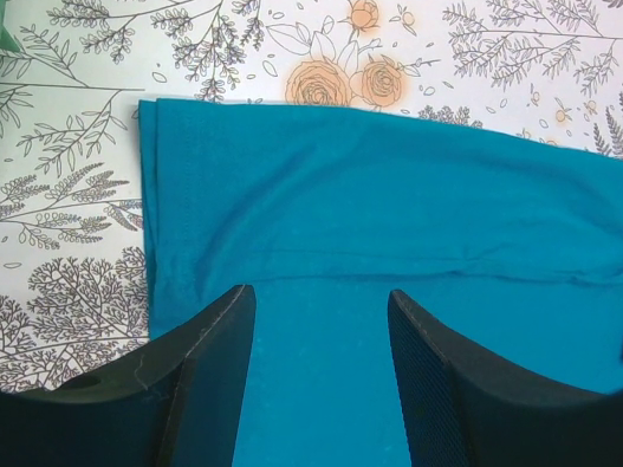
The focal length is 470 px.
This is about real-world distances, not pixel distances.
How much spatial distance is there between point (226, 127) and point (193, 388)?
16.8 centimetres

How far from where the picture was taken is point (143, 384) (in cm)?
7.2

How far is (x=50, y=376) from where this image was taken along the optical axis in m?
0.21

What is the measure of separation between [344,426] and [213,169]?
166mm

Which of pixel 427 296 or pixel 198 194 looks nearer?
pixel 198 194

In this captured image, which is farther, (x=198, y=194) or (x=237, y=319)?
(x=198, y=194)

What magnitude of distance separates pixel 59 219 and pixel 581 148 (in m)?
0.34

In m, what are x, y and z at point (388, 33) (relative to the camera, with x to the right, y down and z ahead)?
(0.045, -0.117, 0.271)

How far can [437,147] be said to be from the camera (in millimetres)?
279

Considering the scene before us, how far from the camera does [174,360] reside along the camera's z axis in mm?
87

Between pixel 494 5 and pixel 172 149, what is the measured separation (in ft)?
0.75

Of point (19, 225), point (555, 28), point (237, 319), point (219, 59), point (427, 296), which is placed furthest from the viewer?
point (555, 28)

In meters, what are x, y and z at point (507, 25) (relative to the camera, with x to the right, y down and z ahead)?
(0.130, -0.137, 0.303)

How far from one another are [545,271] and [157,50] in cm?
27.9

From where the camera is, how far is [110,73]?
218mm

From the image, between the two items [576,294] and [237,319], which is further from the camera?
[576,294]

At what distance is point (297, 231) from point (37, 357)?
0.450 feet

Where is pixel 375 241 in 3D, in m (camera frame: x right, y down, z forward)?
(0.037, 0.005, 0.268)

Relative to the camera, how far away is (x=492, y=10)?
0.977 feet

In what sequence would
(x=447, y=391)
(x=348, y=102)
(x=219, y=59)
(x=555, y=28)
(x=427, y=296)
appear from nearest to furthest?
1. (x=447, y=391)
2. (x=219, y=59)
3. (x=348, y=102)
4. (x=427, y=296)
5. (x=555, y=28)

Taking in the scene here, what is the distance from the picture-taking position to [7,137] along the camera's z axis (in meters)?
0.20

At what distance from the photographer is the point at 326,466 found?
268 millimetres

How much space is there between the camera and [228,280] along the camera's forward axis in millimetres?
241
